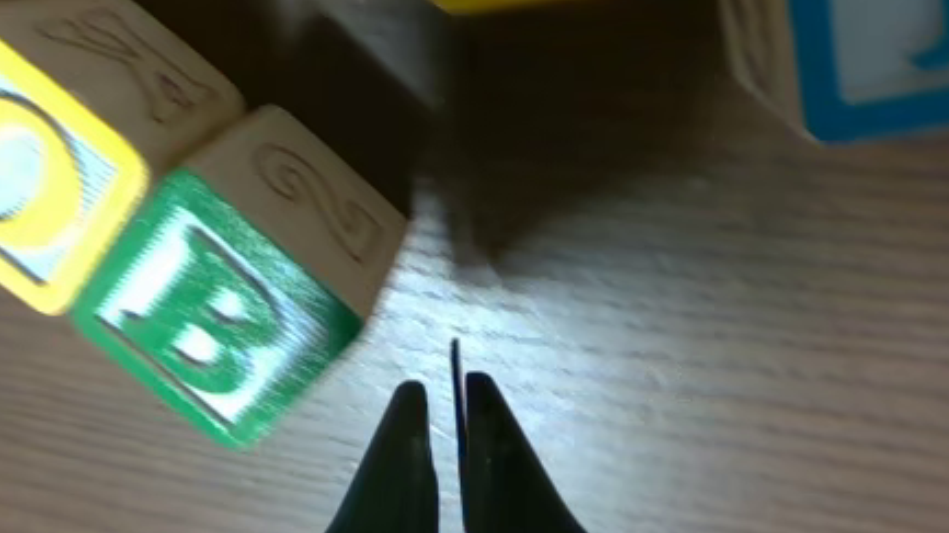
In image terms, which way, right or left, should the gripper shift to go from the green block near [202, 308] over to the yellow block near [3, 165]?
[a] left
[b] right

[a] left

If a divider were set up midway between the yellow block near [3, 165] and the green block near [202, 308], which compartment would the green block near [202, 308] end up in, from the camera's view: left or right?
[a] left
[b] right

[b] right

